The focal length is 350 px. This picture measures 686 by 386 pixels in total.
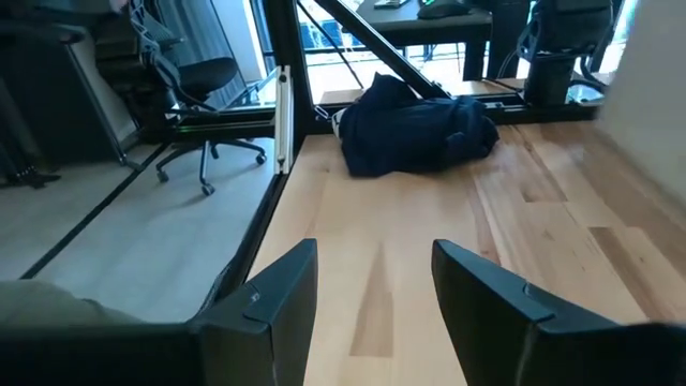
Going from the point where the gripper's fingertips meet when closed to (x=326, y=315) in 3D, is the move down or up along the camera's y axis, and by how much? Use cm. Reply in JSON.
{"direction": "down", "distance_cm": 8.2}

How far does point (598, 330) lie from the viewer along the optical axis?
0.046m

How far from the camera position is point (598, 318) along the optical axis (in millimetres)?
60

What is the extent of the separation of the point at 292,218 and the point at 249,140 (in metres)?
2.188

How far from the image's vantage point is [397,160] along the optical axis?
1.449 ft

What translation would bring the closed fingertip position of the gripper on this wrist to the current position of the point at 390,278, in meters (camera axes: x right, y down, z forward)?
(0.027, 0.057, 0.202)

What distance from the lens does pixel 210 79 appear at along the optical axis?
2.140 metres

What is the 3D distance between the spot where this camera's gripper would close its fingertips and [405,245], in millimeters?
240

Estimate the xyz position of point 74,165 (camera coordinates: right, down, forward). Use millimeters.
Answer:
(-2035, -209, 2543)

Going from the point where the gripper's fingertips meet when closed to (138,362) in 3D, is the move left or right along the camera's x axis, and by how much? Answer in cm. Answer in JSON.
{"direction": "left", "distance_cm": 3.2}

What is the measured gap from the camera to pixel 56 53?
2.183 meters

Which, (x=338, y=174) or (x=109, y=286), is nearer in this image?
(x=338, y=174)

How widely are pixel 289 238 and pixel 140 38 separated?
404 mm

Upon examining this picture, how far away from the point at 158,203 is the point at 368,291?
6.665 feet

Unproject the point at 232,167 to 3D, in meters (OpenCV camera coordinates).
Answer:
(-0.754, -0.168, 2.233)

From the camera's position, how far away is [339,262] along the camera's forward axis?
1.093ft

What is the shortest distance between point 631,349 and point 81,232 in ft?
7.671

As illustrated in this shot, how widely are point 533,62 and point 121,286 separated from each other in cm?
170.8

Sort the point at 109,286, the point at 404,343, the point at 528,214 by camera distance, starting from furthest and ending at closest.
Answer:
the point at 109,286 > the point at 528,214 > the point at 404,343

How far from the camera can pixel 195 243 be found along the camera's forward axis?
1.666 meters

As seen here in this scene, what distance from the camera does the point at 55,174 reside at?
2442mm

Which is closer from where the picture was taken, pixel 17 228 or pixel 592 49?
pixel 592 49

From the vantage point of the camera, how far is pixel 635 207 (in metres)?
0.343

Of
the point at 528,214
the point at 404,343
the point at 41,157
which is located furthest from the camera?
the point at 41,157

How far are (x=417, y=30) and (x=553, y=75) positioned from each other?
21.60 inches

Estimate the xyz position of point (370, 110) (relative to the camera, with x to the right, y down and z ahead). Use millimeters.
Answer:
(27, -106, 444)

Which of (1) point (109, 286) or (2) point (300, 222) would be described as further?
(1) point (109, 286)
